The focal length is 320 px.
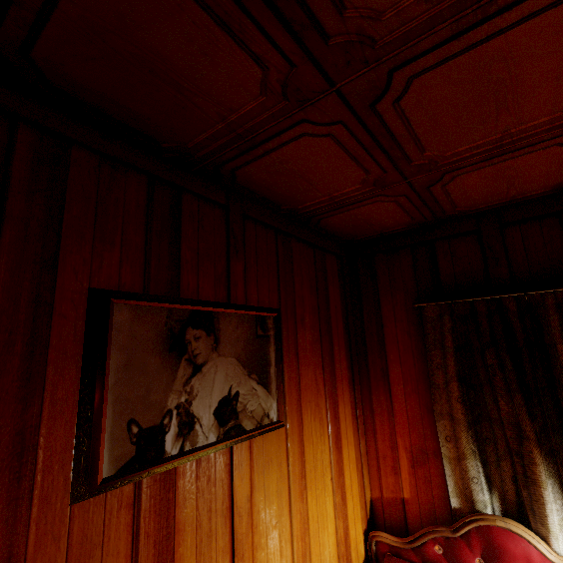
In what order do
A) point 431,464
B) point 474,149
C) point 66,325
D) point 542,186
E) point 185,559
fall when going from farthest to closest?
point 431,464
point 542,186
point 474,149
point 185,559
point 66,325

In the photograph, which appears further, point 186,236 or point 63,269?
point 186,236

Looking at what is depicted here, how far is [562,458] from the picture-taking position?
72.0 inches

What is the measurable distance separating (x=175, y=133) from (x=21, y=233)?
65 centimetres

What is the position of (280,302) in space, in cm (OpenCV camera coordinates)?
(-1, 13, 192)

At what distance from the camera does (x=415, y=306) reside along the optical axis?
2366 mm

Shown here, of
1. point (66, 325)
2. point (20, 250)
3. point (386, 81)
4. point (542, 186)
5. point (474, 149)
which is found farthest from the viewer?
point (542, 186)

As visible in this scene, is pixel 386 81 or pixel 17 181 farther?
pixel 386 81

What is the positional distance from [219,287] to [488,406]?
6.05ft

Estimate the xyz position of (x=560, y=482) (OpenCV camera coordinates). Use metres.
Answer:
(1.51, 1.09, 1.80)

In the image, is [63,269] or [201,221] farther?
[201,221]

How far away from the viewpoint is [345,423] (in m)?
2.33

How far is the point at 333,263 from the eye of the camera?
2.60 metres

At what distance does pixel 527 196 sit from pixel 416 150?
107 centimetres

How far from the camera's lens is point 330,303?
2.44 m

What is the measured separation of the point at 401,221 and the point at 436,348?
3.02ft

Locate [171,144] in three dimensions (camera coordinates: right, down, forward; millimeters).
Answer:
(-463, -577, 1317)

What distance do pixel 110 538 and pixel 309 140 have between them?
5.21ft

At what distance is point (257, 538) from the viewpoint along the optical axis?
1487 millimetres

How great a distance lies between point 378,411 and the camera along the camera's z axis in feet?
8.20

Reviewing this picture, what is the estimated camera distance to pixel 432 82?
3.55 feet

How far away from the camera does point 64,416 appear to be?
3.13 feet

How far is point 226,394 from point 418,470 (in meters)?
1.67
